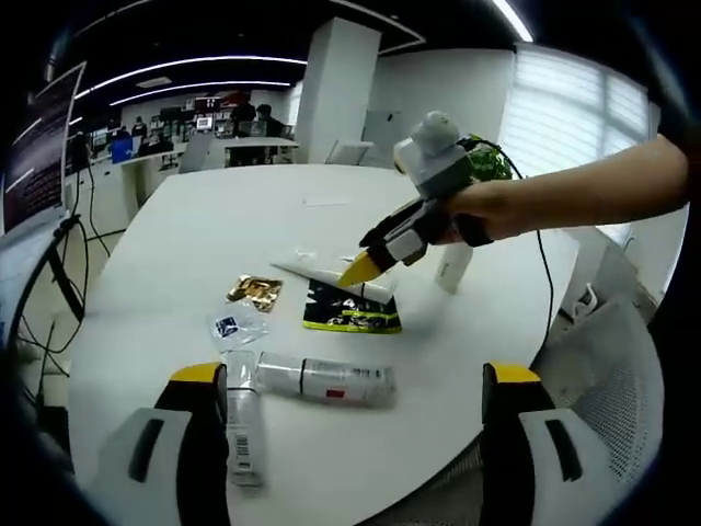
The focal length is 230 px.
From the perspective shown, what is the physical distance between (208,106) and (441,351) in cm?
557.0

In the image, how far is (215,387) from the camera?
0.226 ft

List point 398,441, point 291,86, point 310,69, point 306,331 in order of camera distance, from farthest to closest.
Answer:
point 291,86
point 310,69
point 306,331
point 398,441

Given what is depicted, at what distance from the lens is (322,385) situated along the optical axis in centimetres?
17.4

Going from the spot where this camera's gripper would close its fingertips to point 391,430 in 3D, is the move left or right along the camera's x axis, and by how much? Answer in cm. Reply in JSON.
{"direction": "right", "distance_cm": 3.5}

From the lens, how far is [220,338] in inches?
8.47

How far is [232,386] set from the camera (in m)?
0.149

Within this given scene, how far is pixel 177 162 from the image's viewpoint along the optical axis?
3608 millimetres

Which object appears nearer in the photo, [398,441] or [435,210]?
[398,441]

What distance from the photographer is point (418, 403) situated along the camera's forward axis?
19.2cm

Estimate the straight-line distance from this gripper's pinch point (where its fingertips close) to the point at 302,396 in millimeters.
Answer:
104

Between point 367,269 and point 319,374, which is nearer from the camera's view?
point 319,374

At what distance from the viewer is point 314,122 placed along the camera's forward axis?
249.2 centimetres

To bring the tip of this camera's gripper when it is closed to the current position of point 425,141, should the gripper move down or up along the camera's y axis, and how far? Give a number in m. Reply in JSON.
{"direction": "up", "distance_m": 0.160}

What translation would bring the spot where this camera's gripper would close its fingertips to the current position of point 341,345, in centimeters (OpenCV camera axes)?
(-1.3, 4.1, 11.9)

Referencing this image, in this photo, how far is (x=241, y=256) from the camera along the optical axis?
35.0 cm

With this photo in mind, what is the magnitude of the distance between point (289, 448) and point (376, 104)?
416.4 cm

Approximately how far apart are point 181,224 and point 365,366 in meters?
0.489

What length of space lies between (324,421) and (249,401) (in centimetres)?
6.8

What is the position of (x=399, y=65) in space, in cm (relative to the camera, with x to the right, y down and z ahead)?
(69.6, -315.7, 265.4)

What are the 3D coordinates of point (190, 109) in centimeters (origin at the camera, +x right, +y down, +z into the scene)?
(-360.8, -333.7, 320.1)

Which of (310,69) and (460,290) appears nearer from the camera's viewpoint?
(460,290)

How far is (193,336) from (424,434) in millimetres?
262

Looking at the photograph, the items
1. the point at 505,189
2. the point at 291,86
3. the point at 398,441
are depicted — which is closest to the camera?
the point at 398,441

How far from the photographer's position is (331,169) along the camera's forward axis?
1056mm

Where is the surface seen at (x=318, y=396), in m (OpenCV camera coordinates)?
(-0.034, 0.120, 0.181)

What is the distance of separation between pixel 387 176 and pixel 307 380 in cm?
109.6
